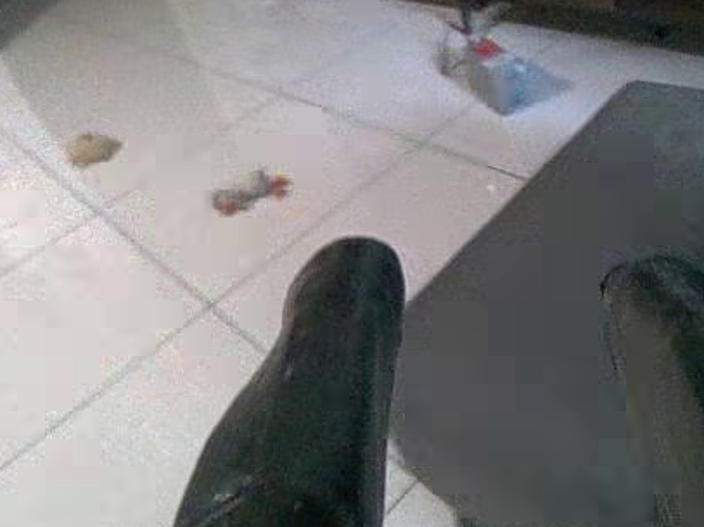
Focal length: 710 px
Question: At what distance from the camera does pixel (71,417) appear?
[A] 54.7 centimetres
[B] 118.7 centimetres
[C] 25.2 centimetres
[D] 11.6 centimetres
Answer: B

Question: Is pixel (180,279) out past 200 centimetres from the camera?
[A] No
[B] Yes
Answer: A

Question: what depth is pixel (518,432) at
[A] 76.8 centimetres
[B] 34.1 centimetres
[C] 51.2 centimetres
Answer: C

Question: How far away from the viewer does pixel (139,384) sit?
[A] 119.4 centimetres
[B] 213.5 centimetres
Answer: A

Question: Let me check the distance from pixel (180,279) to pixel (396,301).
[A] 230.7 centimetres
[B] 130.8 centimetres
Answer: B

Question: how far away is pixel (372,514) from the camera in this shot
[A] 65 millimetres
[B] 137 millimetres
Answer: A

